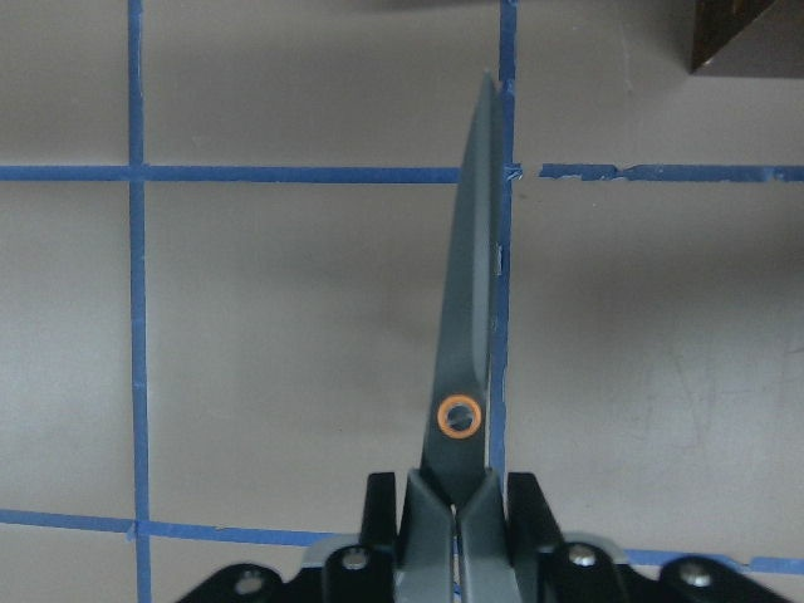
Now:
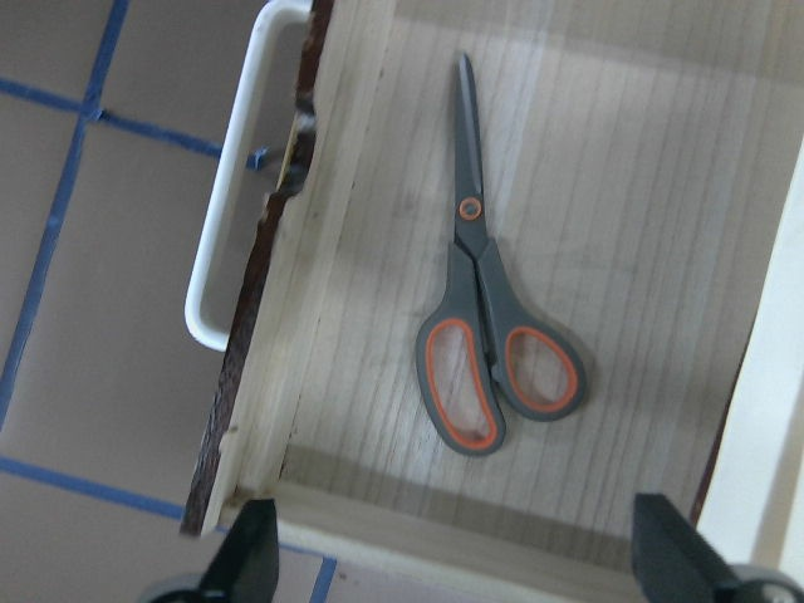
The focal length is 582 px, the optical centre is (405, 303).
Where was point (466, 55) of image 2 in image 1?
out of view
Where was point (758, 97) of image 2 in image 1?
out of view
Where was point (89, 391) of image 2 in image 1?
[215, 90]
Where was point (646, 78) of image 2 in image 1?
out of view
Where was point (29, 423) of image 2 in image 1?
[169, 139]
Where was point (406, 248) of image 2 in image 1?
out of view
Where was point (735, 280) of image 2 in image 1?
out of view
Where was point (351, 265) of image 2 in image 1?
out of view
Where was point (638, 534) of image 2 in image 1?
on the gripper
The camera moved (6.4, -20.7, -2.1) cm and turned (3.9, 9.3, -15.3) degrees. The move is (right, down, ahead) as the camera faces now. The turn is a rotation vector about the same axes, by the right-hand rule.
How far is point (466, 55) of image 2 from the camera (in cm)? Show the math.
Same point in image 1: out of view, so can't triangulate
Depth: about 29.6 cm
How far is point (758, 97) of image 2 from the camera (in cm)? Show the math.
Same point in image 1: out of view, so can't triangulate
Depth: about 29.3 cm
